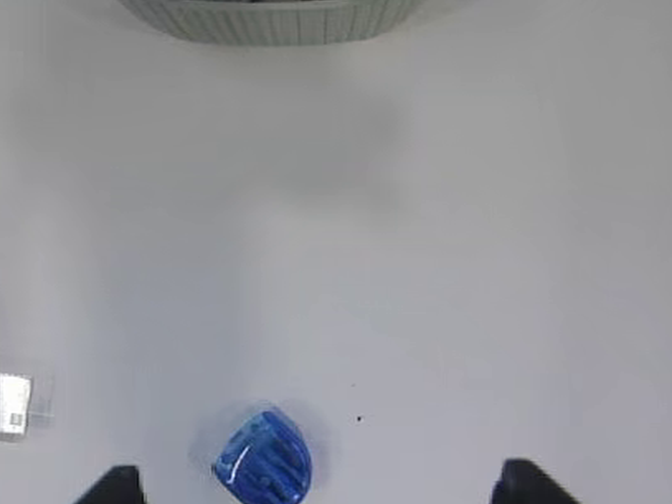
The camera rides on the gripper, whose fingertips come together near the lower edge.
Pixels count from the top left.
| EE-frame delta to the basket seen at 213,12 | left 1 inch, up 2 inches, forward 9 inches |
